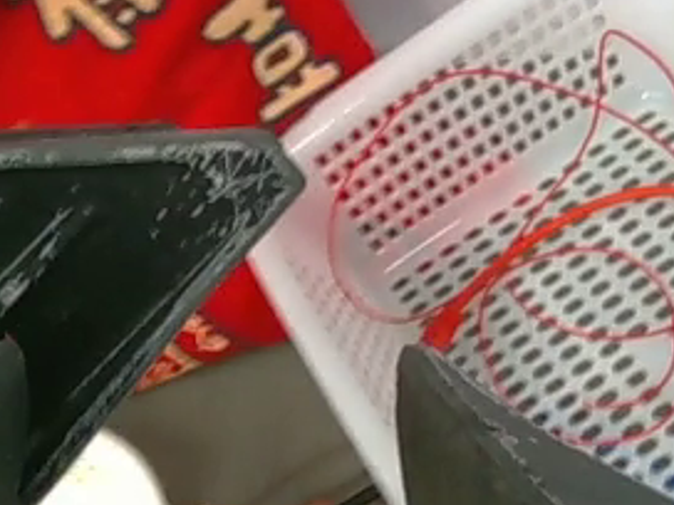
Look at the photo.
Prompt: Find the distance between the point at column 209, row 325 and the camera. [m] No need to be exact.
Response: Approx. 0.53 metres

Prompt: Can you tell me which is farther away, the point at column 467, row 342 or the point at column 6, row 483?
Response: The point at column 467, row 342

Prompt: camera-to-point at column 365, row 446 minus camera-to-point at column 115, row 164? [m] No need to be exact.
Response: Approx. 0.25 metres

